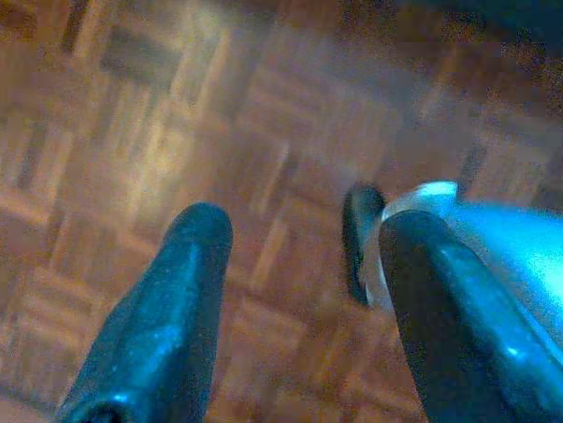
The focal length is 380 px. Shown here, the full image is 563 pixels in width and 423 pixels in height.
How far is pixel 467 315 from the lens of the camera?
0.06m

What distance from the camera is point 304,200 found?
65.8cm

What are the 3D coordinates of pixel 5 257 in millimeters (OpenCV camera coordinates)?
(-522, 88, 700)

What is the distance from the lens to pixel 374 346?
0.70 m

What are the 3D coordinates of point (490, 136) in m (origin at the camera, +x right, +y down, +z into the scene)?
(0.357, -0.128, 0.633)

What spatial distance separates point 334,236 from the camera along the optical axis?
2.184ft

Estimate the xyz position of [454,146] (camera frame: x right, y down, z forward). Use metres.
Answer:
(0.297, -0.111, 0.637)

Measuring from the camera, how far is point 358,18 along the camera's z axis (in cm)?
60.4

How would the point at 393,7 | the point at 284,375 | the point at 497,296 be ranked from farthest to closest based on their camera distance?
1. the point at 284,375
2. the point at 393,7
3. the point at 497,296

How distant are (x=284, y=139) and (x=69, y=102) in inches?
15.05

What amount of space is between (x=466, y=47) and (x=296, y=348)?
1.979 feet

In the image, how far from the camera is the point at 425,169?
0.65m

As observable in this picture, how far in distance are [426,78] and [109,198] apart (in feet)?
1.92

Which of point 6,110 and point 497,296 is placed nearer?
point 497,296

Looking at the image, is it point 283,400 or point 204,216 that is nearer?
point 204,216

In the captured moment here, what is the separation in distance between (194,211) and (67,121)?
2.234 ft

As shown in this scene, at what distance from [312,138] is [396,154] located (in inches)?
5.74

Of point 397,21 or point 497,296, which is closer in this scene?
point 497,296

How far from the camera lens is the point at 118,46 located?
0.63 metres

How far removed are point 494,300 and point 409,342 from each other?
0.03 metres

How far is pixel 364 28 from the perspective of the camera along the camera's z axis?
1.988 ft

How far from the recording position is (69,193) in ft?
2.20

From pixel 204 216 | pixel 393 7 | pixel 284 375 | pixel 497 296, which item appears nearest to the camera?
pixel 497 296
